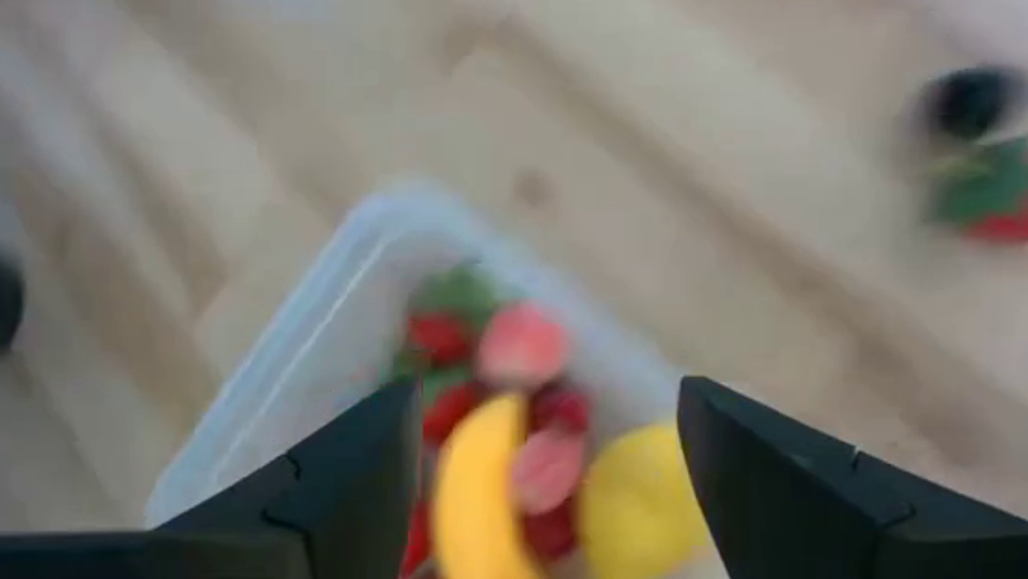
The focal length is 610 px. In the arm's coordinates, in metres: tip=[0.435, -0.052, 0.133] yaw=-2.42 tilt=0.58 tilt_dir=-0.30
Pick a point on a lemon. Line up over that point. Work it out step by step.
Lemon: pixel (637, 507)
Where the gripper would land: (650, 389)
Error right in the picture: about -0.003 m
Error up in the picture: about -0.041 m
Picture right, in the arm's axes = (cos(yaw), sin(yaw)) = (cos(-2.42), sin(-2.42)) = (-0.751, -0.661)
Picture up, in the arm's axes = (-sin(yaw), cos(yaw)) = (0.661, -0.751)
Move = error right * picture right + error up * picture up = -0.003 * (-0.751, -0.661) + (-0.041) * (0.661, -0.751) = (-0.025, 0.033) m
Goal = tip + move = (0.435, -0.052) + (-0.025, 0.033) = (0.410, -0.019) m
Length of the move = sqrt((-0.025)^2 + 0.033^2) = 0.041 m
Lined up before the move (within 0.02 m)? 0.041 >= 0.02, so no
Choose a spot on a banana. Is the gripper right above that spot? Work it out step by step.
Banana: pixel (477, 516)
Where the gripper would land: (650, 389)
Error right in the picture: about -0.059 m
Error up in the picture: about -0.046 m
Picture right, in the arm's axes = (cos(yaw), sin(yaw)) = (cos(-2.42), sin(-2.42)) = (-0.751, -0.661)
Picture up, in the arm's axes = (-sin(yaw), cos(yaw)) = (0.661, -0.751)
Move = error right * picture right + error up * picture up = -0.059 * (-0.751, -0.661) + (-0.046) * (0.661, -0.751) = (0.014, 0.074) m
Goal = tip + move = (0.435, -0.052) + (0.014, 0.074) = (0.449, 0.022) m
Length of the move = sqrt(0.014^2 + 0.074^2) = 0.075 m
Lined up (within 0.02 m)? 0.075 >= 0.02, so no
